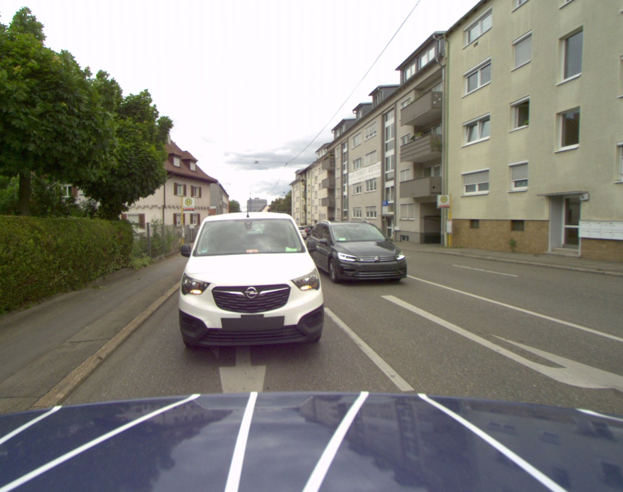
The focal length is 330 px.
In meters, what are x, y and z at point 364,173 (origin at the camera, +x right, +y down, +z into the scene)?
(5.20, -7.92, 36.47)

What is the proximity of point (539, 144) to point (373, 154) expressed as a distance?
62.9 feet

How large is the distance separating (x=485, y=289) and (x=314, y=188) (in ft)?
173

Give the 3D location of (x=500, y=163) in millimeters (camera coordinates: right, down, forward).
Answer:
(9206, -4212, 18300)

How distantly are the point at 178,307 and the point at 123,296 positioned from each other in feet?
14.9

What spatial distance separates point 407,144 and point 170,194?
67.4ft

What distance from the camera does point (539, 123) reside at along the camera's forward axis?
633 inches

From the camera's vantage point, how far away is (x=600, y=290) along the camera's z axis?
9376mm

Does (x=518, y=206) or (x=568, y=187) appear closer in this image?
(x=568, y=187)

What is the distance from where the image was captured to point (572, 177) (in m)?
14.9

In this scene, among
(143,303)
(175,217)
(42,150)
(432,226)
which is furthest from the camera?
(175,217)

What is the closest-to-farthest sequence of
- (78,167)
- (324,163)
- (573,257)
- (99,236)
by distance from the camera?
1. (78,167)
2. (99,236)
3. (573,257)
4. (324,163)

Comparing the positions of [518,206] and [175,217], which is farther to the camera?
[175,217]

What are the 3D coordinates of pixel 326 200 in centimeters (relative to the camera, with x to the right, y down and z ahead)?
(164, -671, 4869)

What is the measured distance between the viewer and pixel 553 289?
362 inches

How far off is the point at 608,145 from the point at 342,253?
11.4m

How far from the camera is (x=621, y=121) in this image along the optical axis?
13093 millimetres

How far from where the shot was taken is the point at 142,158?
341 inches

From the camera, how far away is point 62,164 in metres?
5.03

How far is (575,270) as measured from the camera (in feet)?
41.7

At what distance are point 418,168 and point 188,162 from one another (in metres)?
21.6

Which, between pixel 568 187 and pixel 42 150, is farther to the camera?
pixel 568 187

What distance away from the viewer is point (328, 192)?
51.1m
